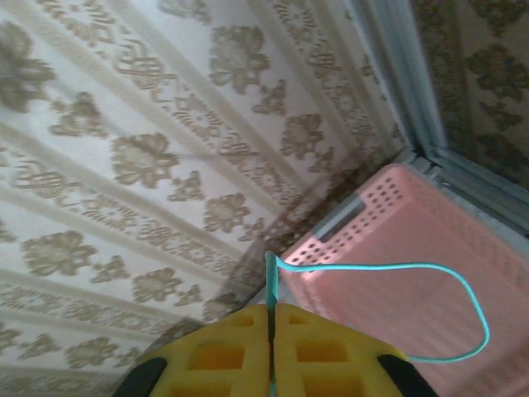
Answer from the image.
Left/right direction to push the wallpaper located at <180, 136> to the pink basket located at <419, 310>: right.
Sliding the pink basket located at <419, 310> over to the wallpaper located at <180, 136> would move it in the image in this vertical direction: up.
